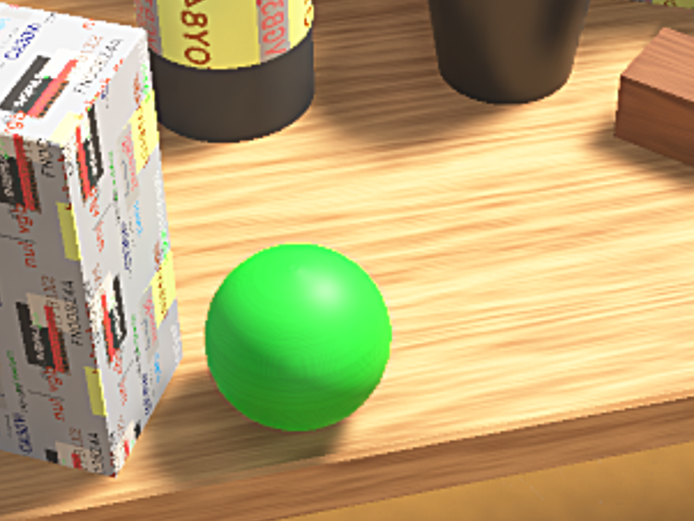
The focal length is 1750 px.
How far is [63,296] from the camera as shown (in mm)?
565

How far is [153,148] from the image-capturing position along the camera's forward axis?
591 millimetres

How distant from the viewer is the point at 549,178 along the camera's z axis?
73.8 cm

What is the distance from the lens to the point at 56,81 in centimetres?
54.2

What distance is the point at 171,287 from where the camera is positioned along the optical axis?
2.088 feet

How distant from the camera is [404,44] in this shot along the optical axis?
31.94 inches

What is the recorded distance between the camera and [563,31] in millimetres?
751
